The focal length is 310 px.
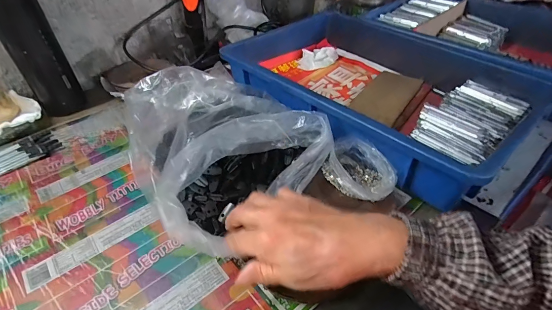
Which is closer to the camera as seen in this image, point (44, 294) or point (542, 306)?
point (542, 306)

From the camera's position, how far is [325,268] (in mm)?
226

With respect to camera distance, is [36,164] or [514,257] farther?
[36,164]

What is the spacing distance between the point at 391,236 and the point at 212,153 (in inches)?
8.86

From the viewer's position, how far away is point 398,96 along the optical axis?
1.742 ft

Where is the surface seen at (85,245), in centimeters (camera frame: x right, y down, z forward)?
(-20.6, 9.8, 33.6)

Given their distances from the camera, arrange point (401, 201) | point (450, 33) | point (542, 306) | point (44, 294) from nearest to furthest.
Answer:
1. point (542, 306)
2. point (44, 294)
3. point (401, 201)
4. point (450, 33)

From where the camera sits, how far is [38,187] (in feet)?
1.305

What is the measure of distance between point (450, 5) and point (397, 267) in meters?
0.700

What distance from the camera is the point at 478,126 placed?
0.423m

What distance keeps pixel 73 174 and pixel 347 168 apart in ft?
1.193

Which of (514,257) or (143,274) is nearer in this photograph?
(514,257)

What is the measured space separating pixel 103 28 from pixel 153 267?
17.60 inches

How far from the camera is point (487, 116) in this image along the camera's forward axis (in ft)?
1.445

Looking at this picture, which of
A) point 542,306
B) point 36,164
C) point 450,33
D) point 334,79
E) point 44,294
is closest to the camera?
point 542,306

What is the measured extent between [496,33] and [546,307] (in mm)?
641

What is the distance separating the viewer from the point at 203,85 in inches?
17.90

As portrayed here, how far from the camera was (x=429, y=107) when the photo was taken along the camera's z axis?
470 millimetres

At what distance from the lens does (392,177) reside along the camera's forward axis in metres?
0.349

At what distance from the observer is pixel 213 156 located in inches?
14.69

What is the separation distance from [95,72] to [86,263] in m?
0.389

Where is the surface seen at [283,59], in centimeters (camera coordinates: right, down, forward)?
(1.6, -19.4, 63.1)

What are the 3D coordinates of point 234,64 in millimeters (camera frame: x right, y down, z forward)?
(-68, -148, 511)
